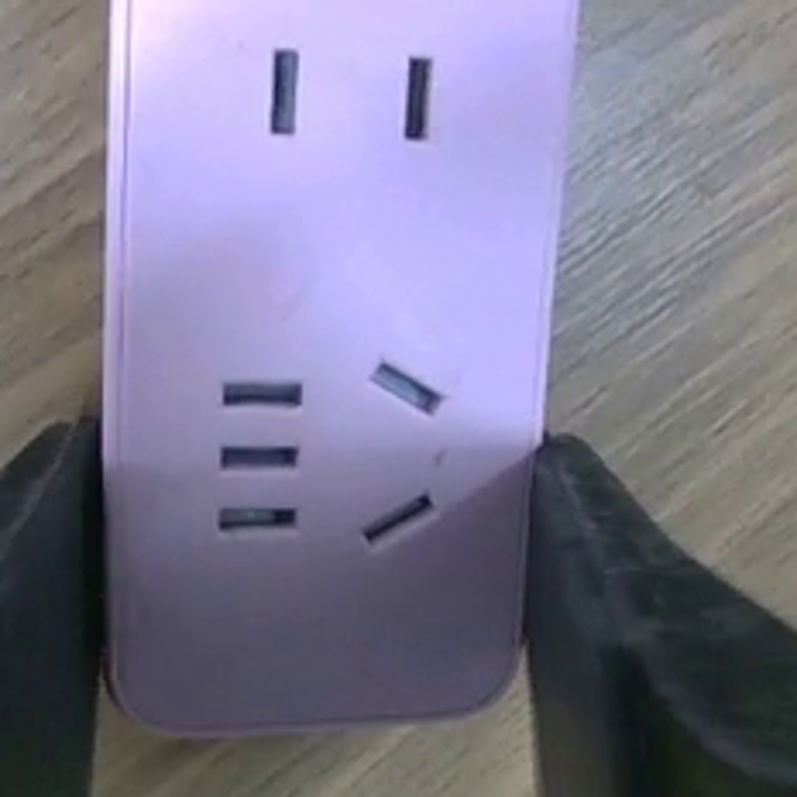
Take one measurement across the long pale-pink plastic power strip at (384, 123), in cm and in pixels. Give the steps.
Physical size ≈ 4.2 cm
Opposite edges: (112, 115), (565, 129)
Size in the image = √((565 - 112)² + (129 - 115)²) = 453 px
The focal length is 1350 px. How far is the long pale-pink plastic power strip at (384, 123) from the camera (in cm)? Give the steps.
Distance from the camera = focal length · physical size / size in the image = 1350 · 4.2 / 453 = 12.5 cm
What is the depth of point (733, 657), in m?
0.084
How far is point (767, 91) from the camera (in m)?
0.162
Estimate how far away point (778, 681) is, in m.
0.080
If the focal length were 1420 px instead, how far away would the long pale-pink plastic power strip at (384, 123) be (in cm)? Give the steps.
Distance from the camera = focal length · physical size / size in the image = 1420 · 4.2 / 453 = 13.2 cm
